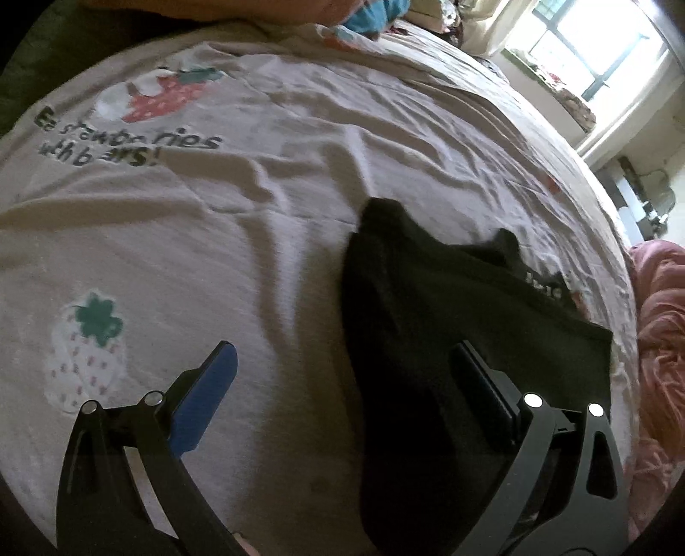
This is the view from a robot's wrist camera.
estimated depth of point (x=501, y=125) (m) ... 0.360
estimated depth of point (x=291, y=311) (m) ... 0.138
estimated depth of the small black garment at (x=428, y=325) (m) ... 0.147
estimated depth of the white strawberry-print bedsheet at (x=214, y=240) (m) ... 0.136
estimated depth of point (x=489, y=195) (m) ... 0.257
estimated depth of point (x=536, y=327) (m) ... 0.181
